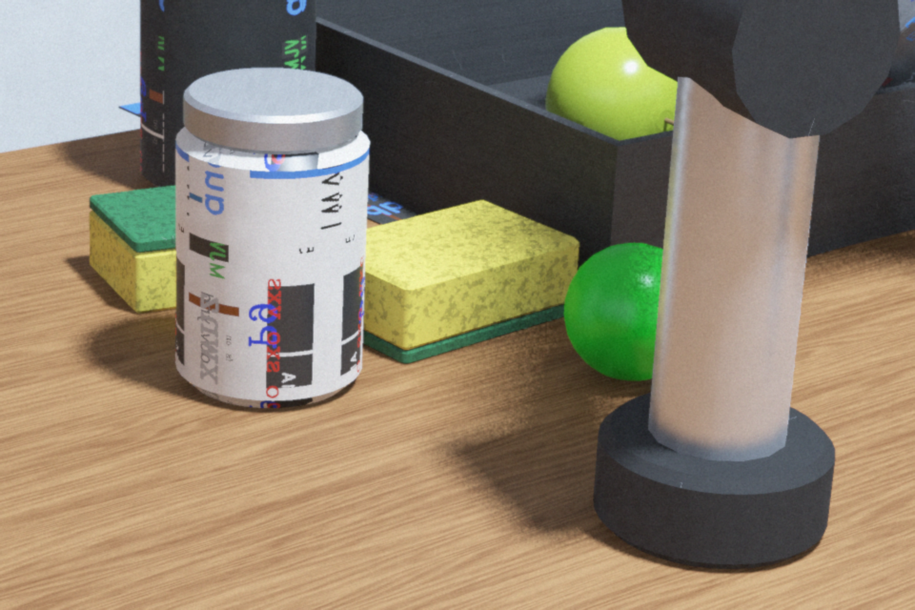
| distance from camera to the ball at (617, 310) | 91.8 centimetres |
| distance from camera to the jar at (271, 236) | 87.5 centimetres |
| distance from camera to the sponge at (461, 279) | 96.0 centimetres |
| distance from camera to the surface at (171, 246) | 98.6 centimetres |
| distance from camera to the surface at (641, 359) | 92.4 centimetres |
